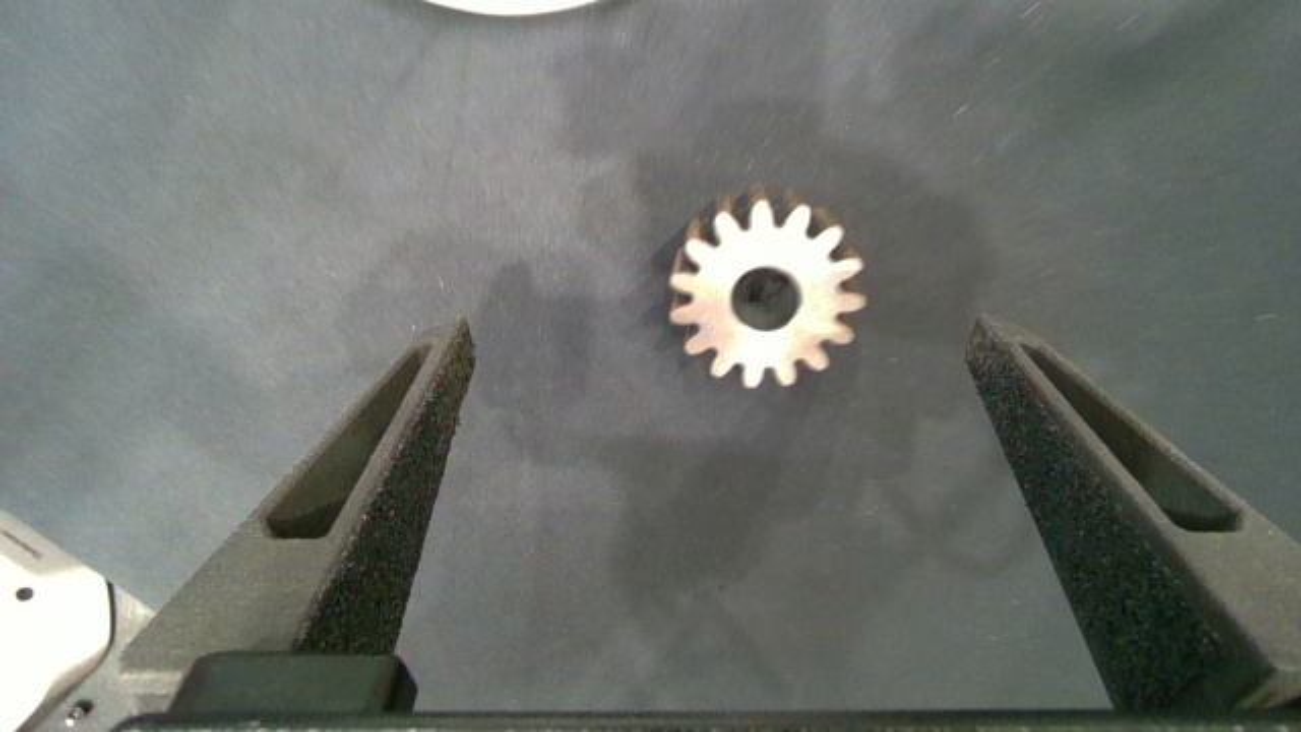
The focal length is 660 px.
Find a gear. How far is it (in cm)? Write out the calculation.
Position in the image: (765, 261)
Opposite edges: (675, 262), (839, 317)
Span in the image = √((839 − 675)² + (317 − 262)²) = 173 px
Real span ≈ 3.8 cm
Depth = focal length × real span ÷ span in the image = 660 × 3.8 ÷ 173 = 14.5 cm
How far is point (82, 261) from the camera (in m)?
0.178
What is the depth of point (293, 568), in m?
0.072
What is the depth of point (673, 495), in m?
0.192
